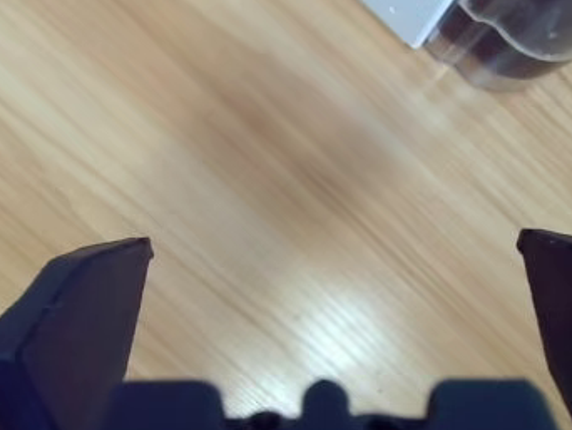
the point at 35,260 camera range = 0.28 m
larger camera distance the point at 377,278 or the point at 549,61 = the point at 377,278
the point at 234,221 camera range = 0.29 m
sensor-to-point at 464,56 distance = 0.27 m
Distance (the point at 549,61, the point at 464,56) = 0.05 m
distance from camera to the point at 219,213 = 0.29 m
